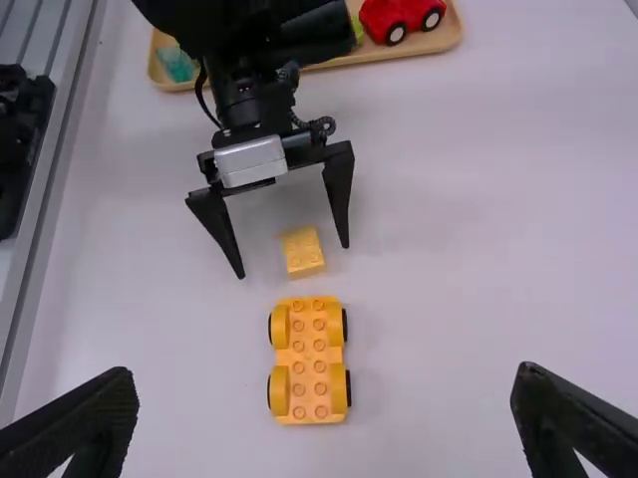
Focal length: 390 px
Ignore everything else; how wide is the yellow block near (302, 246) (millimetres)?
30

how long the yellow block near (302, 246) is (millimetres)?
43

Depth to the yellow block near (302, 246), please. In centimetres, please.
34

